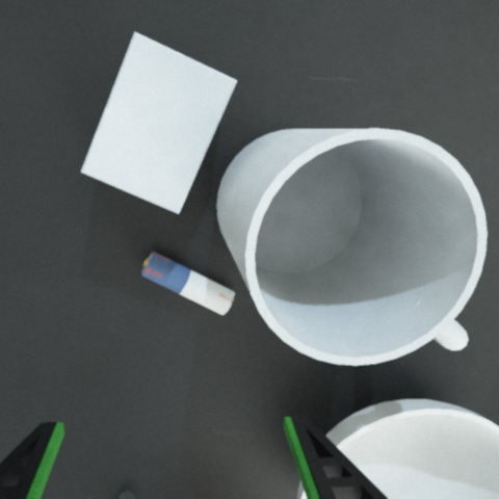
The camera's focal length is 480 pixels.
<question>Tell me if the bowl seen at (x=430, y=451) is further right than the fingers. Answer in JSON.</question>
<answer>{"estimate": true}</answer>
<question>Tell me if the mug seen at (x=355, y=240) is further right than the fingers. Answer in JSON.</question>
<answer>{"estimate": true}</answer>
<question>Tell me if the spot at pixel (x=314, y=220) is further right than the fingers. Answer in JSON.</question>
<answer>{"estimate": true}</answer>
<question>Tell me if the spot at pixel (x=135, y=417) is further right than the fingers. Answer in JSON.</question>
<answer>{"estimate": false}</answer>
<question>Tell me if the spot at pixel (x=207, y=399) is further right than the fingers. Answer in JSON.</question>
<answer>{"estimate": true}</answer>
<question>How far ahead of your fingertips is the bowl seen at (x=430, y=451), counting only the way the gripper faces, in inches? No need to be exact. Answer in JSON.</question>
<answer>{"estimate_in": 5}</answer>
